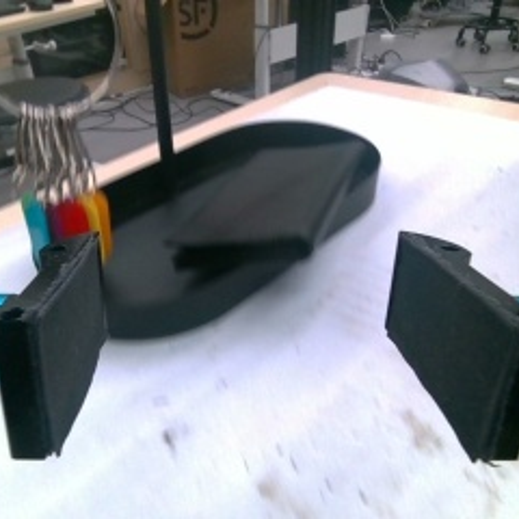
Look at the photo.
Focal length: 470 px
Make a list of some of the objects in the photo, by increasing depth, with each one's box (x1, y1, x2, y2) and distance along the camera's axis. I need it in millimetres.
- cardboard box: [164, 0, 255, 97], 2500 mm
- cardboard box: [117, 0, 149, 74], 2612 mm

